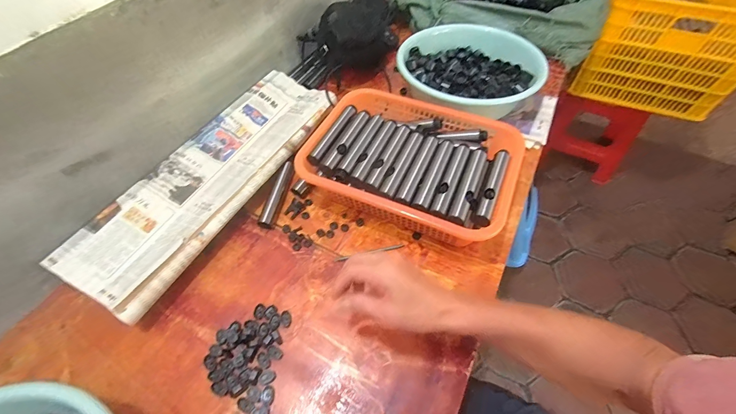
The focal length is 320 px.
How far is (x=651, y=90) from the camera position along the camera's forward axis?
966 millimetres

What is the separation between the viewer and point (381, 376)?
41.6cm

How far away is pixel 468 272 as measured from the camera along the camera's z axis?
503 mm

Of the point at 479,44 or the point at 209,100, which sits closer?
the point at 209,100

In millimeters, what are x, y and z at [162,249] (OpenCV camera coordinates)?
(-323, 67, 499)

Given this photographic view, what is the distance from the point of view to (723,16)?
76.0 centimetres

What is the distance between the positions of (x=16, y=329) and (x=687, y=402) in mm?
805

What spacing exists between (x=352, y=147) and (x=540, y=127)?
42.7 cm

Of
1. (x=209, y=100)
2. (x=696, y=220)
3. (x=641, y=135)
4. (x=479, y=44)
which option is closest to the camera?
(x=209, y=100)

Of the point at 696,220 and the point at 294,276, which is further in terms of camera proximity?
the point at 696,220

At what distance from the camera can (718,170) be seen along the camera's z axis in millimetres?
1381

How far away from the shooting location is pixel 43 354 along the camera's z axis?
444 mm

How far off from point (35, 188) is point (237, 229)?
10.47 inches

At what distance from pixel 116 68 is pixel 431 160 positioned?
1.598 ft

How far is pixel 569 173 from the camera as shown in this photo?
4.542ft

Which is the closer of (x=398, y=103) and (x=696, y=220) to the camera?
(x=398, y=103)

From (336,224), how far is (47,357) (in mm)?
444

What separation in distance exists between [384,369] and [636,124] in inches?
65.63

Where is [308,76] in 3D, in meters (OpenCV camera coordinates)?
(-0.146, -0.324, 0.786)

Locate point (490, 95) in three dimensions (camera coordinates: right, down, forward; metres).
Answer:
(0.239, -0.218, 0.624)

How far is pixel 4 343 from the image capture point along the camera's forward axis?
18.07 inches

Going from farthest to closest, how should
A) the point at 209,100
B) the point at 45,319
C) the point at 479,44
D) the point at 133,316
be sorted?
the point at 479,44 → the point at 209,100 → the point at 45,319 → the point at 133,316

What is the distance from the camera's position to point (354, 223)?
0.560 m
